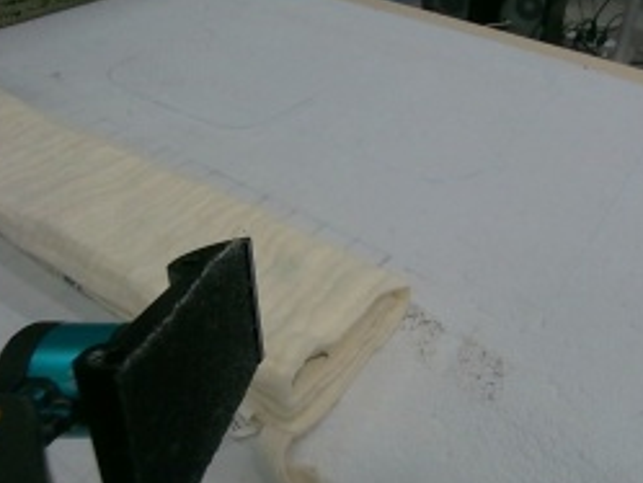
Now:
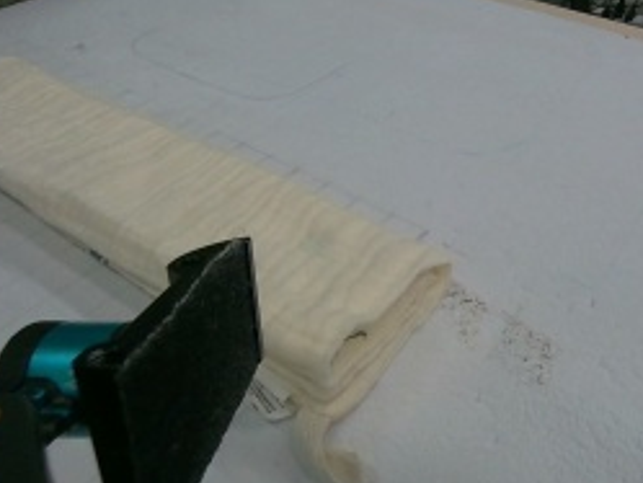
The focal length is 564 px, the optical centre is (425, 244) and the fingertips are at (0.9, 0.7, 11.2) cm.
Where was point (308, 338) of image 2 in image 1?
[271, 360]
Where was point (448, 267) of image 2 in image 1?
[406, 290]
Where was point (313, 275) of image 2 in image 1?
[278, 299]
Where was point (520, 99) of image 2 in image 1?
[482, 128]
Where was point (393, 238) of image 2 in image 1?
[356, 263]
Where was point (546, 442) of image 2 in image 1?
[495, 455]
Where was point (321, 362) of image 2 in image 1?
[283, 382]
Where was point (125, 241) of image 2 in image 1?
[98, 267]
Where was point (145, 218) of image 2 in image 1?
[119, 245]
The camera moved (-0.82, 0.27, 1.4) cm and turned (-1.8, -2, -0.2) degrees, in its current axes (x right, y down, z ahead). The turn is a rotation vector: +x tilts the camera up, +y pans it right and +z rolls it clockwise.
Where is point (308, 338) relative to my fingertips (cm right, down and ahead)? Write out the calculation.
In image 1: (271, 360)
Lens distortion: small
Without the rotation = (271, 360) rotated by (1.8, 2, 0.2) degrees = (292, 340)
Parallax in x = 292 - 308 = -16 px
Pixels from centre = 292 - 425 = -133 px
Depth = (focal length × move right - pixels from centre × move ahead) / parallax = (564 × (-0.82) - (-133) × 1.4) / (-16) = (-462.48 - (-186.2)) / (-16) = -276.28 / (-16) = 17.3 cm
Right of the camera = (x - centre x) × depth / focal length = (308 - 425) × 17.3 / 564 = -3.6 cm
Down from the camera = (y - centre y) × depth / focal length = (338 - 244) × 17.3 / 564 = 2.9 cm
From the fingertips = (right, down, depth) - fingertips = (-3.6, 2.9, 17.3) - (0.9, 0.7, 11.2) = (-4.5, 2.2, 6.1) cm
Would the fingertips close on that exact spot? no
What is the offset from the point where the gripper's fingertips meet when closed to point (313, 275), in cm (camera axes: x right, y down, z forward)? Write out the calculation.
In image 1: (278, 299)
Lens distortion: small
Without the rotation = (278, 299) rotated by (1.8, 2, 0.2) degrees = (299, 280)
Parallax in x = 299 - 313 = -14 px
Pixels from centre = 299 - 425 = -126 px
Depth = (focal length × move right - pixels from centre × move ahead) / parallax = (564 × (-0.82) - (-126) × 1.4) / (-14) = (-462.48 - (-176.4)) / (-14) = -286.08 / (-14) = 20.4 cm
Right of the camera = (x - centre x) × depth / focal length = (313 - 425) × 20.4 / 564 = -4.1 cm
Down from the camera = (y - centre y) × depth / focal length = (275 - 244) × 20.4 / 564 = 1.1 cm
From the fingertips = (right, down, depth) - fingertips = (-4.1, 1.1, 20.4) - (0.9, 0.7, 11.2) = (-5.0, 0.4, 9.2) cm
Would the fingertips close on that exact spot? no
